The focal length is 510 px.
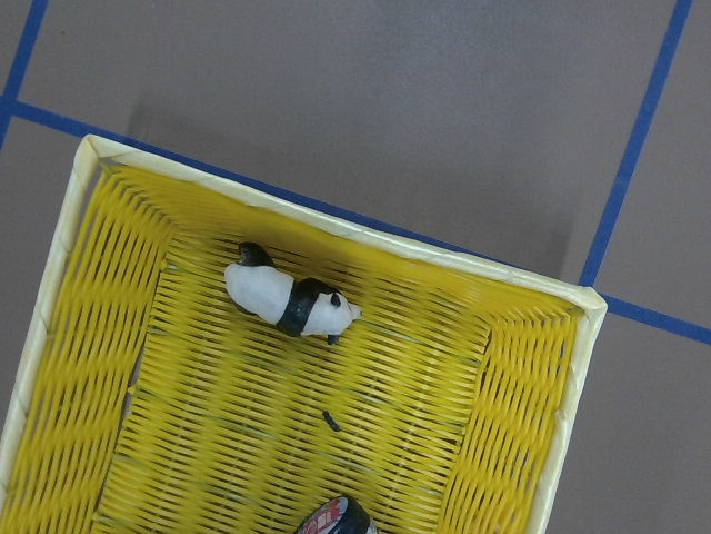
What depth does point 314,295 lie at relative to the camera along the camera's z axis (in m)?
0.300

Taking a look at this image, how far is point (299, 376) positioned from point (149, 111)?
7.86 inches

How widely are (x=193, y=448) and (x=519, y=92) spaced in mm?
316

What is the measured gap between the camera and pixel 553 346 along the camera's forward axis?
0.286 metres

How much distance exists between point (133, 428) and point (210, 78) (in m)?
0.235

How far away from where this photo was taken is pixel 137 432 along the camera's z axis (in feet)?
1.107

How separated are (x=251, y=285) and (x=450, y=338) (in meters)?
0.132

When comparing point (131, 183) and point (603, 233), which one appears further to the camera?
point (603, 233)

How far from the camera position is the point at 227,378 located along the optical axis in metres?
0.336

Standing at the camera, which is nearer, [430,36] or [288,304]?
[288,304]

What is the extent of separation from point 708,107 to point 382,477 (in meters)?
0.322

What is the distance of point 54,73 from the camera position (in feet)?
1.101

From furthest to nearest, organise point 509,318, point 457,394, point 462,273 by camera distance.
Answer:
1. point 457,394
2. point 509,318
3. point 462,273

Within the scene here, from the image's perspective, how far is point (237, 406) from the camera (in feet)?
1.101

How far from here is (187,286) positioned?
0.335 m

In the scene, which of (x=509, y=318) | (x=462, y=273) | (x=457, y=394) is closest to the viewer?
(x=462, y=273)

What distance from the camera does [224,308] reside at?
33.7 centimetres

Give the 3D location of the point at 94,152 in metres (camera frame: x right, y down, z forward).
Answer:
(-0.140, -0.060, 0.274)

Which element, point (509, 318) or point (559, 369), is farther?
point (509, 318)

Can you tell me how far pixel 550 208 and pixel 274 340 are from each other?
0.201m

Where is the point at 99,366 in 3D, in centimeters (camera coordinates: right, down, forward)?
(-15.6, 6.2, 31.2)

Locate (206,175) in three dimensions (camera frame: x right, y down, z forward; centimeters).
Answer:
(-7.9, -4.7, 27.0)

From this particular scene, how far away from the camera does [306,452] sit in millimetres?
335
